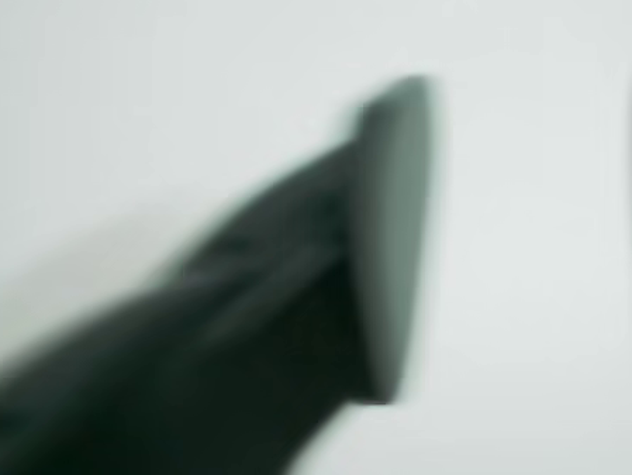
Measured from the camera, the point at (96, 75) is 8.1 inches away.
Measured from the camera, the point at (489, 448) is 8.5 inches away.
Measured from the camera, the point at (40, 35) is 8.1 inches away.
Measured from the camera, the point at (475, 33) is 6.7 inches away.
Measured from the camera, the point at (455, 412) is 8.4 inches away.
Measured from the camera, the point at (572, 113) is 6.7 inches away.
